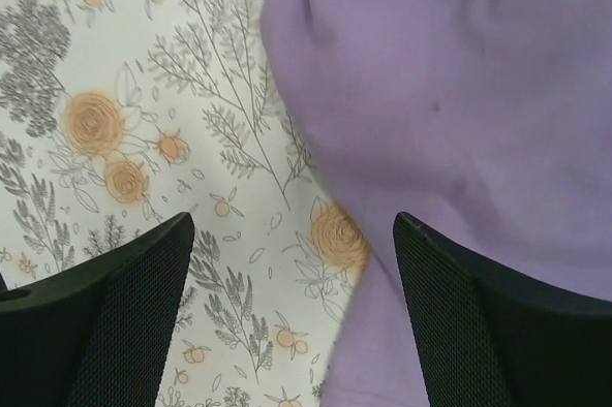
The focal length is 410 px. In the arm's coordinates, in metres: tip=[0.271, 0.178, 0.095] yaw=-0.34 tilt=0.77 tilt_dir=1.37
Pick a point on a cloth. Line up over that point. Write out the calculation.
Cloth: pixel (446, 51)
Where the gripper would land: (315, 185)
Offset right in the image ~ 0.069 m
Offset up in the image ~ 0.073 m
Image right, in the arm's axes = (cos(yaw), sin(yaw)) = (cos(-0.34), sin(-0.34)) = (0.943, -0.333)
Image up, in the arm's axes = (-sin(yaw), cos(yaw)) = (0.333, 0.943)
Move = offset right * image right + offset up * image up = 0.069 * (0.943, -0.333) + 0.073 * (0.333, 0.943) = (0.089, 0.046) m
New position = tip + move = (0.271, 0.178) + (0.089, 0.046) = (0.360, 0.224) m
Distance to move = sqrt(0.089**2 + 0.046**2) = 0.100 m
Lined up to begin with (within 0.02 m)? 0.100 >= 0.02, so no
